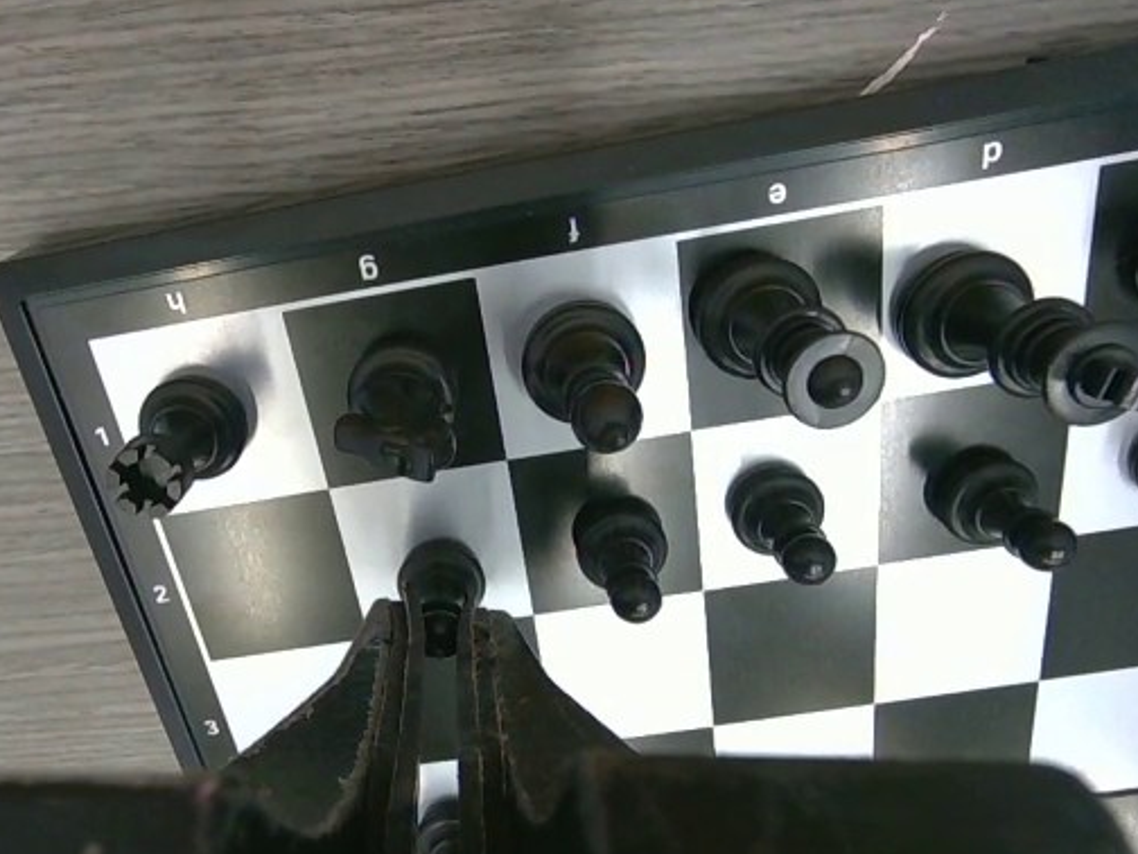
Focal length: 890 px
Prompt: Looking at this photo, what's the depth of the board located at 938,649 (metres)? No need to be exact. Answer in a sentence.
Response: The board located at 938,649 sits about 0.17m away.

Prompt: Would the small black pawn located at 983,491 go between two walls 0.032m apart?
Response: yes

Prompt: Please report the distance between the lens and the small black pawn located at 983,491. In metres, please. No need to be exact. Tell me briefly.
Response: 0.14m from the camera.

